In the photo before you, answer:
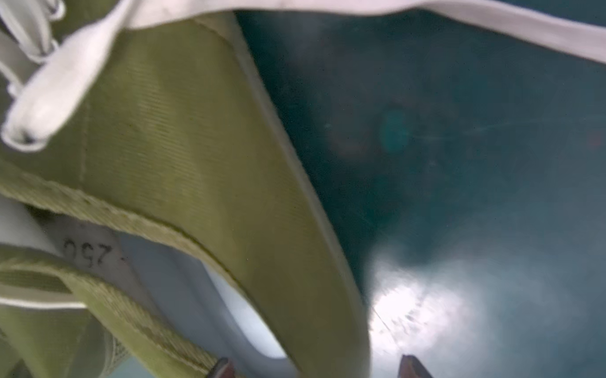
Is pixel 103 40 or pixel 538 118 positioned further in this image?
pixel 538 118

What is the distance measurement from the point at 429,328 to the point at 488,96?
91 millimetres

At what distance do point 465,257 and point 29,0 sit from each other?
0.162 meters

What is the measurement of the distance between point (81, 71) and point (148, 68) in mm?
16

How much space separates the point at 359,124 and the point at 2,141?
0.111 meters

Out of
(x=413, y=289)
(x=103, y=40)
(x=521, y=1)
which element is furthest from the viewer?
(x=413, y=289)

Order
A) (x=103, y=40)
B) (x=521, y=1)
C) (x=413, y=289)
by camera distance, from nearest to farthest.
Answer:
1. (x=103, y=40)
2. (x=521, y=1)
3. (x=413, y=289)

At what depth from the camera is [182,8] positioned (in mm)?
87

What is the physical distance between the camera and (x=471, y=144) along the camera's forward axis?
0.111m

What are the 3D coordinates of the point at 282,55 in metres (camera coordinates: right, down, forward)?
(-0.008, -0.050, 0.124)

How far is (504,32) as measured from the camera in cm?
10.3

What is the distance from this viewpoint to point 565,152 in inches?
4.11

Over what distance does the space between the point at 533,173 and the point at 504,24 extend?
49mm

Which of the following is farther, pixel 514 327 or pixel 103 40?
pixel 514 327

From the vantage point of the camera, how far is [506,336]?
4.69 inches

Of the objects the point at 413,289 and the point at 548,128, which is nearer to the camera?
the point at 548,128

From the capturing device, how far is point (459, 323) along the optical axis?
12.3cm

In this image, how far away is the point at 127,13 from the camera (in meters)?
0.083

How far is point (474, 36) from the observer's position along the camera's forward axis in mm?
106

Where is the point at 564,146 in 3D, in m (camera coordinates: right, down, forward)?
(0.092, -0.014, 0.104)

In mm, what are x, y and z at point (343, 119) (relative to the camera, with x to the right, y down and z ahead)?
(16, -26, 122)

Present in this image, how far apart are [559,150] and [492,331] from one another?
7.1 centimetres

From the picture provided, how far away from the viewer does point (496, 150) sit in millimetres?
110
